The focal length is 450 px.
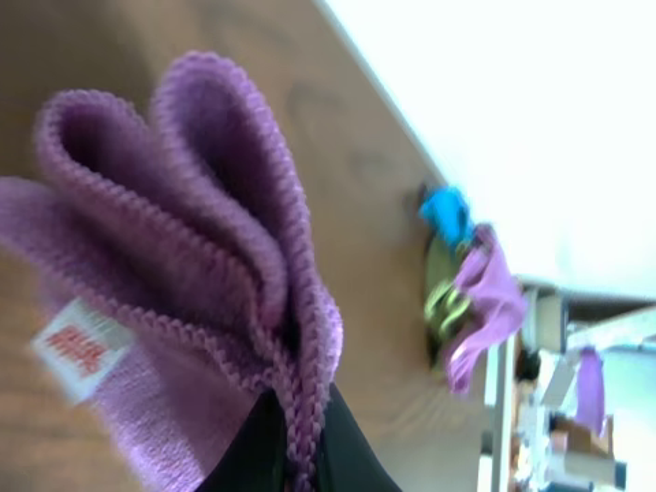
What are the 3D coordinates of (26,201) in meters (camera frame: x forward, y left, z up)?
(0.152, 0.109, 0.016)

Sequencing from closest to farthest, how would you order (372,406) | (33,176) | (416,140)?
(33,176) → (372,406) → (416,140)

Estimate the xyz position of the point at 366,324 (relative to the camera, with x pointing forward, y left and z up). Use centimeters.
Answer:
(43.7, -3.7, -7.7)

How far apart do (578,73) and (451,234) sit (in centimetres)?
21.9

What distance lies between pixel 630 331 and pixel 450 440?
122.8cm

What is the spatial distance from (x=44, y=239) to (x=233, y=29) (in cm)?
18.1

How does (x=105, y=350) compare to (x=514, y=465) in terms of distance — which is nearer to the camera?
(x=105, y=350)

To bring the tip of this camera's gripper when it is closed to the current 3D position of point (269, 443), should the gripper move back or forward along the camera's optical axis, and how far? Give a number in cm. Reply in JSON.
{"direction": "back", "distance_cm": 2.9}

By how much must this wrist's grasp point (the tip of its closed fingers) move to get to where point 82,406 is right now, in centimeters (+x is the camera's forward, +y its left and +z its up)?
(8.9, 9.8, -3.6)

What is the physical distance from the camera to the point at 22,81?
161 mm

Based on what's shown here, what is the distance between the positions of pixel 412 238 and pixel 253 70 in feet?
1.06

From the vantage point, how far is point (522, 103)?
1.737ft

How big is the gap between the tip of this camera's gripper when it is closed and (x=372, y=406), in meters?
0.38

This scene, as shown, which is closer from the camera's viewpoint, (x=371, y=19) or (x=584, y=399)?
(x=371, y=19)

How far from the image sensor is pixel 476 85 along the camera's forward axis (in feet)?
1.65

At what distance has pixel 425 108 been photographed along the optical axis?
0.55 meters

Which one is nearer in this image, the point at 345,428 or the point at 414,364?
the point at 345,428

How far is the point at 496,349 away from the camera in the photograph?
1173 millimetres

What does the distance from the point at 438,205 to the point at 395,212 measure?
0.08 metres

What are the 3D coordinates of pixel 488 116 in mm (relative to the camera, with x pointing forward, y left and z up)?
(560, -196, 159)

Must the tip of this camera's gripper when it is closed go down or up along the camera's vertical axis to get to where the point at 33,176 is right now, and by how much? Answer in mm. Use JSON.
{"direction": "up", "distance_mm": 61}

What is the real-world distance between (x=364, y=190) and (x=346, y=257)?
0.243 ft

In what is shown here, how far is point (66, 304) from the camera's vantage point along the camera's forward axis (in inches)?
6.68

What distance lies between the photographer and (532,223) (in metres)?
0.89

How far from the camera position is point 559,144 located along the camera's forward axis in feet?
2.00

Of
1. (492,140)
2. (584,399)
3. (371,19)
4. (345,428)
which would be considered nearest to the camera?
(345,428)

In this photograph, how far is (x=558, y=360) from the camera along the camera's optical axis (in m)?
1.32
